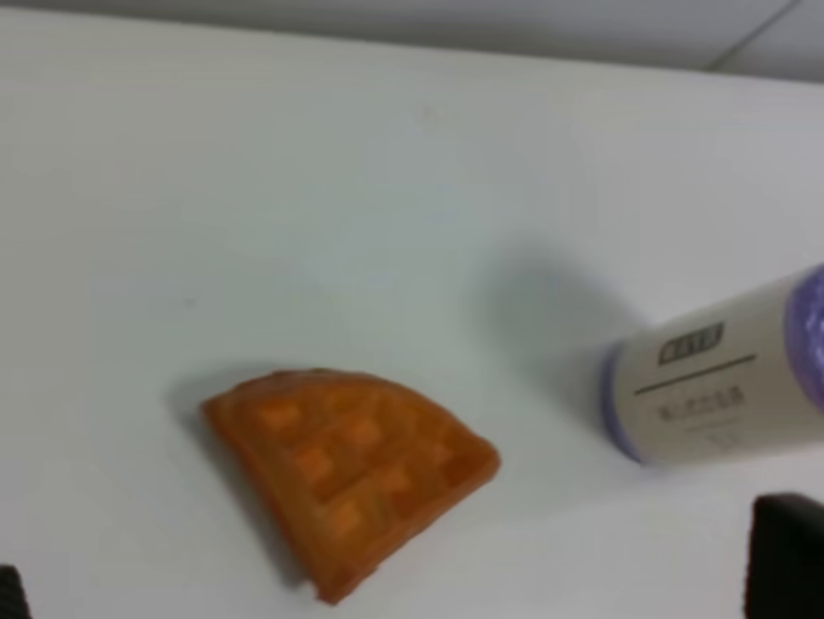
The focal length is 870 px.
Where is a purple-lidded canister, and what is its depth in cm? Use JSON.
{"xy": [709, 379], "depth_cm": 32.0}
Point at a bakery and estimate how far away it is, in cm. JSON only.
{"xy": [352, 476], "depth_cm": 29.5}
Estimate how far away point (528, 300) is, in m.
0.383
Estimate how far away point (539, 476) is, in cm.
35.5
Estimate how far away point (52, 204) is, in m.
0.318
